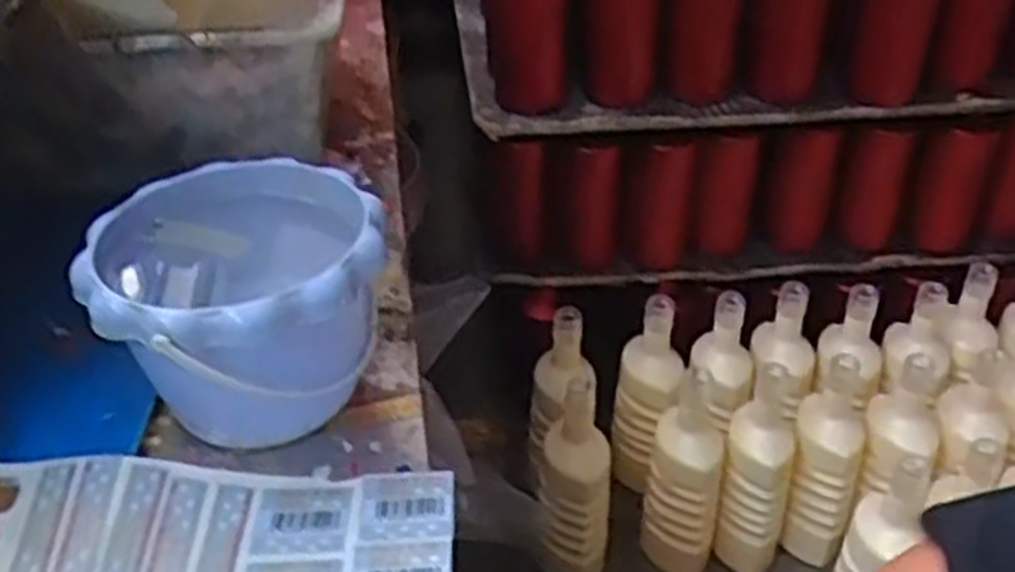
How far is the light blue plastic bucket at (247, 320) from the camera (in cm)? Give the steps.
Endpoints: (68, 268), (384, 266)
Physical size ~ 17.6 cm
Apparent size = sqrt((384 - 68)**2 + (268 - 266)**2) = 316 px
Focal length ~ 1010 px
Depth = focal length * physical size / apparent size = 1010 * 17.6 / 316 = 56.3 cm
